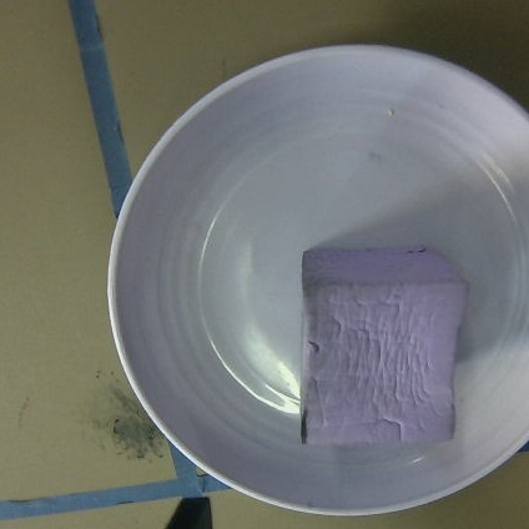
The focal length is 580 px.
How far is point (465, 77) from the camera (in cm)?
21.3
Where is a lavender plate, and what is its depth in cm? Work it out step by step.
Pixel: (185, 362)
Opposite edges: (352, 46), (352, 514)
Apparent span = 514 - 46 = 468 px
True span ≈ 19.6 cm
Depth = focal length · true span / apparent span = 580 · 19.6 / 468 = 24.3 cm
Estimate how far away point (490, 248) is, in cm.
25.3
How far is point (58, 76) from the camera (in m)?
0.227
